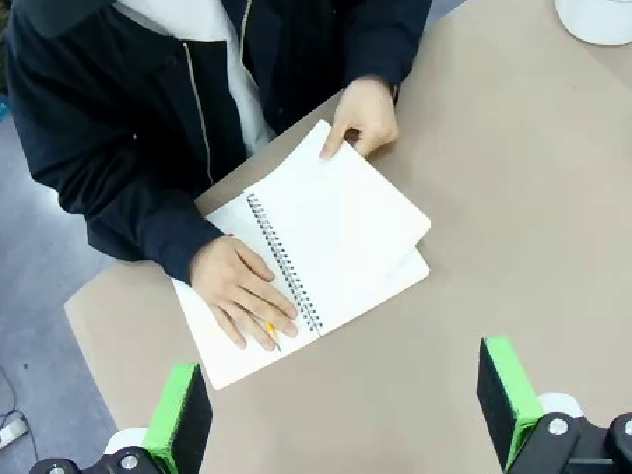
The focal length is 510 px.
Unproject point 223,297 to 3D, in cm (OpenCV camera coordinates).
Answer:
(-10.3, 6.7, 55.4)

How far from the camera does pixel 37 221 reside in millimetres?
1791

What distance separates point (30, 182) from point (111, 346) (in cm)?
159.8

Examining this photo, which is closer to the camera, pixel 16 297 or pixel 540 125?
pixel 540 125

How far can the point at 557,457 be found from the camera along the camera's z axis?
0.255 feet

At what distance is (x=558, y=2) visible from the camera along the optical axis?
589 mm

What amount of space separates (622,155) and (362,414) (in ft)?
1.42

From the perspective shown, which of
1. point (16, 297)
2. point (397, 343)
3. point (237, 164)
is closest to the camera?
point (397, 343)

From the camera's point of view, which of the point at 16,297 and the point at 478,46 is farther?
the point at 16,297

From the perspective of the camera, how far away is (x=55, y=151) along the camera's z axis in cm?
55.3

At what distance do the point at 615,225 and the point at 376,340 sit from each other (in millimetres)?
307

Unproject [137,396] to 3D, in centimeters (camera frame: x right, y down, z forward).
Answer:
(-22.0, 20.1, 58.4)

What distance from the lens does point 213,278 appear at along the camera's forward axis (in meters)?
0.56

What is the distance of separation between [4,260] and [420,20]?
185.5 cm

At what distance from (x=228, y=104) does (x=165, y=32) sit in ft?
0.44

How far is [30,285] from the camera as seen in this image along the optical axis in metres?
1.70

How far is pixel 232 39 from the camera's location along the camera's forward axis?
571mm

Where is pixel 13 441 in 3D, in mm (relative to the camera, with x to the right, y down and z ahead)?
(-1090, 762, 1510)

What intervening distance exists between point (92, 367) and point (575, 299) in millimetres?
598

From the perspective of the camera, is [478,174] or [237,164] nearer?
[478,174]

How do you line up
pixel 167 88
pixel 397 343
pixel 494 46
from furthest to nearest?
1. pixel 494 46
2. pixel 167 88
3. pixel 397 343

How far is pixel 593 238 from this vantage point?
0.52 metres

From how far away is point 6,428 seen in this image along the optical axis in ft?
4.90
